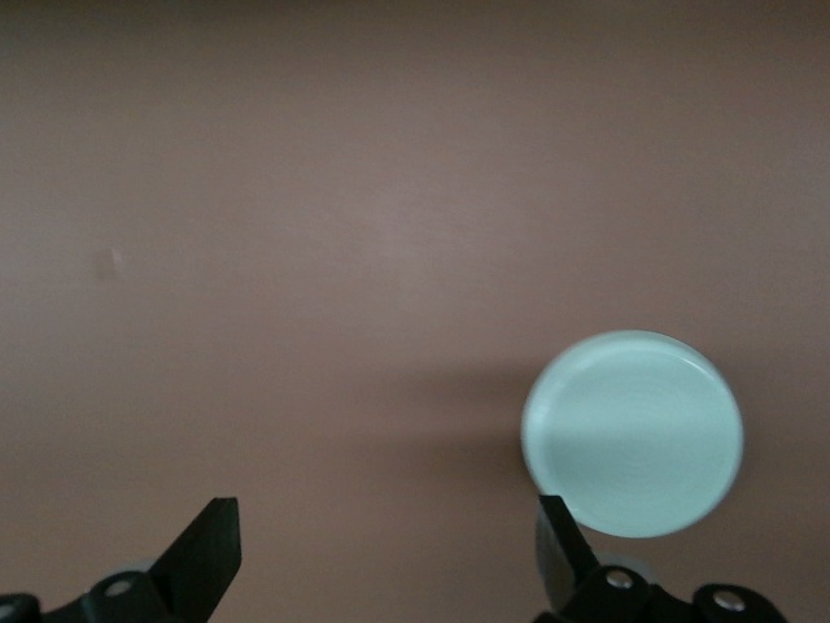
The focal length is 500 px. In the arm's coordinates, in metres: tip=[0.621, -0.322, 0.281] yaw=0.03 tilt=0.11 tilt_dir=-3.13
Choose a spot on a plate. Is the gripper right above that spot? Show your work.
Plate: at (632, 431)
Going straight down, the gripper lands at: (442, 359)
Gap right in the image: about 0.152 m
Gap up in the image: about -0.054 m
Image right, in the arm's axes = (cos(yaw), sin(yaw)) = (cos(0.03), sin(0.03)) = (1.000, 0.030)
Image up, in the arm's axes = (-sin(yaw), cos(yaw)) = (-0.030, 1.000)
Move = gap right * image right + gap up * image up = 0.152 * (1.000, 0.030) + (-0.054) * (-0.030, 1.000) = (0.154, -0.049) m
Goal = tip + move = (0.621, -0.322) + (0.154, -0.049) = (0.775, -0.371) m
Length of the move = sqrt(0.154^2 + (-0.049)^2) = 0.162 m
Lined up (within 0.02 m)? 0.162 >= 0.02, so no
